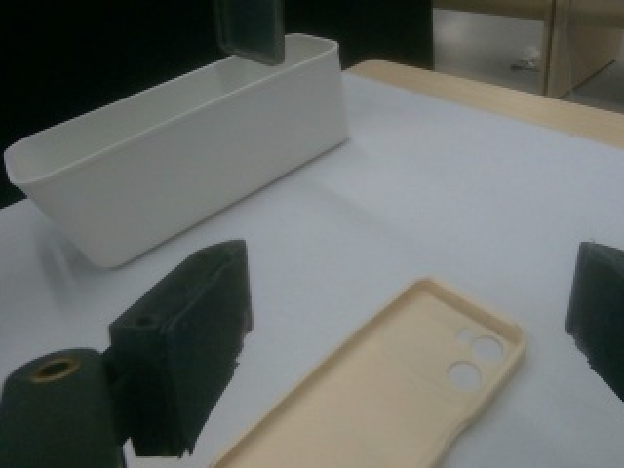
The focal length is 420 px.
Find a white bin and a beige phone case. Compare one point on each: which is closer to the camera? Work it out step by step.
White bin: pixel (129, 170), depth ≈ 31.2 cm
Beige phone case: pixel (377, 412), depth ≈ 21.6 cm
Comparison: 21.6 < 31.2
Closer to the camera: beige phone case
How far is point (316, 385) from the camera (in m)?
0.233
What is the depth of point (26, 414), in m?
0.050
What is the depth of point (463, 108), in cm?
45.3
